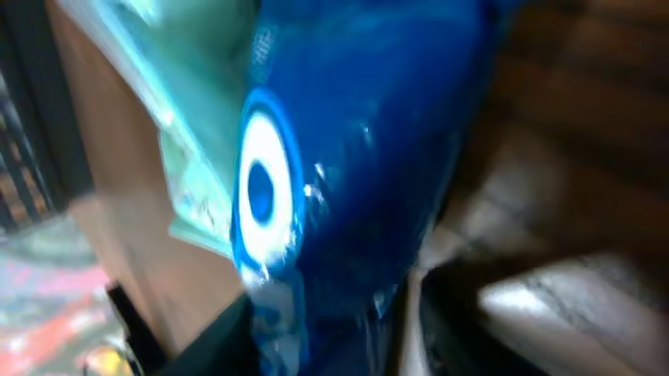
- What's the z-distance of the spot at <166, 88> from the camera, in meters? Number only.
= 0.083
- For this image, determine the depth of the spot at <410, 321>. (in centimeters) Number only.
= 10.4
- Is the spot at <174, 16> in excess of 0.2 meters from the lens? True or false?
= false
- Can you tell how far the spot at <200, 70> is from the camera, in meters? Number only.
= 0.087
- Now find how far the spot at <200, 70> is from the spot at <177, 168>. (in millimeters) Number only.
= 48
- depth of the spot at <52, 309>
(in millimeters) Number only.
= 883
